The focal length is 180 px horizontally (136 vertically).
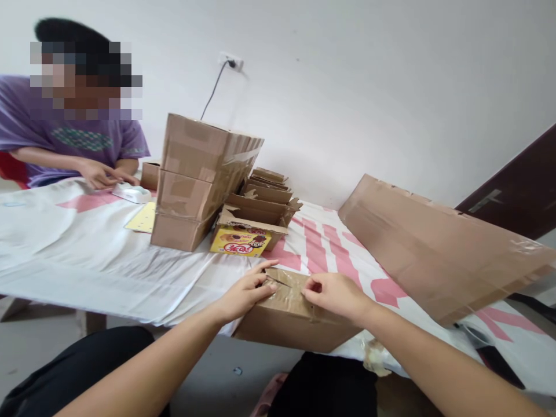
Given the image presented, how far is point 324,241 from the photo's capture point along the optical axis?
2.740 ft

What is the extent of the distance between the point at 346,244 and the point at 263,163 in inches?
35.37

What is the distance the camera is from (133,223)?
0.58 metres

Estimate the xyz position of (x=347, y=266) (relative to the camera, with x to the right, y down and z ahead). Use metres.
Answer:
(0.284, 0.309, 0.703)

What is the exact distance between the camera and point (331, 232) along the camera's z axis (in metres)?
0.96

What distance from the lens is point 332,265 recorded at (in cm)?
68.3

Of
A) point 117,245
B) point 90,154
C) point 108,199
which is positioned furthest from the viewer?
point 90,154

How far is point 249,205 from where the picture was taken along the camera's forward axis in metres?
0.63

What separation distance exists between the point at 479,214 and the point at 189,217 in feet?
7.29

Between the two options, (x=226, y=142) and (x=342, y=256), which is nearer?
(x=226, y=142)

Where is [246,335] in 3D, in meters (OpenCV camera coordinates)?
(-0.057, 0.316, 0.342)

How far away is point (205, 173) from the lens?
401mm

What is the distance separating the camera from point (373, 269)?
0.74 metres

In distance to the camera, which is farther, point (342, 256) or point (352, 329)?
point (342, 256)

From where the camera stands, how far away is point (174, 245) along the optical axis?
526 millimetres

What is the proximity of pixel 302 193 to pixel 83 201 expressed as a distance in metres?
1.12

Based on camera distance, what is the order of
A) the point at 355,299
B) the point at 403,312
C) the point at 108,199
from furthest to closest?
the point at 108,199 → the point at 403,312 → the point at 355,299

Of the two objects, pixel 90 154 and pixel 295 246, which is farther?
pixel 90 154

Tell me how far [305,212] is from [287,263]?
614mm

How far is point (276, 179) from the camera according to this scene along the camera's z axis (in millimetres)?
1111

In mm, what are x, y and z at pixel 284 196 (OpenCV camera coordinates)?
(32, -68, 809)

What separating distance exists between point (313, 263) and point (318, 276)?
1.187 ft

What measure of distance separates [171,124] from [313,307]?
0.51 m
